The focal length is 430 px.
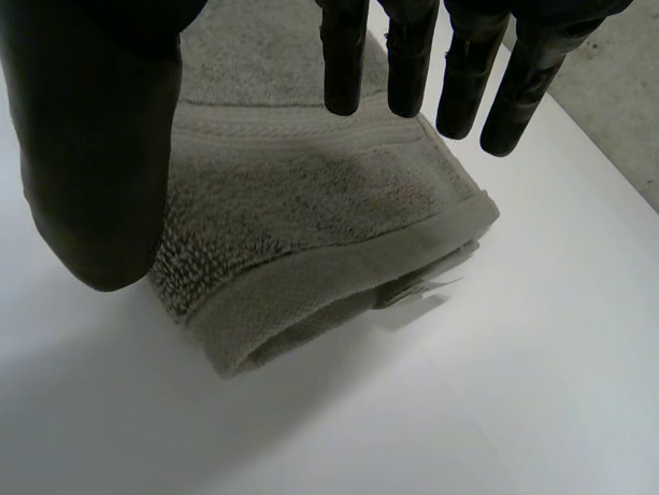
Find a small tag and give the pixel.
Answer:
(403,294)

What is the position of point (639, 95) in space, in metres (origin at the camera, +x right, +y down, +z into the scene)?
(0.403, -0.198, 0.543)

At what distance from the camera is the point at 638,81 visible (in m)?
0.54

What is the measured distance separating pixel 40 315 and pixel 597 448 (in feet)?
0.93

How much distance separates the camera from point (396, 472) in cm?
18.3

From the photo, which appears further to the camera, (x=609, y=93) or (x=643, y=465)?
(x=609, y=93)

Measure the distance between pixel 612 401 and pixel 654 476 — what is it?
0.04 meters

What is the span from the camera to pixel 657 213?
0.56m

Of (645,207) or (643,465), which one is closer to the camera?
(643,465)

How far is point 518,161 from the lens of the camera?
1.223ft

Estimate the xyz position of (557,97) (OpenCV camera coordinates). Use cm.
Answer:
(33.0, -21.8, 60.7)

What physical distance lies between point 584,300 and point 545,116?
307 mm

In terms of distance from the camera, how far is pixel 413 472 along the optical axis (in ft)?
0.61

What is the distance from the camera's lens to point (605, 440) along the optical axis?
24.2 cm

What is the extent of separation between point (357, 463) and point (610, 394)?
182 millimetres

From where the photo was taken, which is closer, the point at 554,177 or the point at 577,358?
the point at 577,358

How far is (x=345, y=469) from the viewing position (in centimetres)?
17.5

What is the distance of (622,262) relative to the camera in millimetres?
383
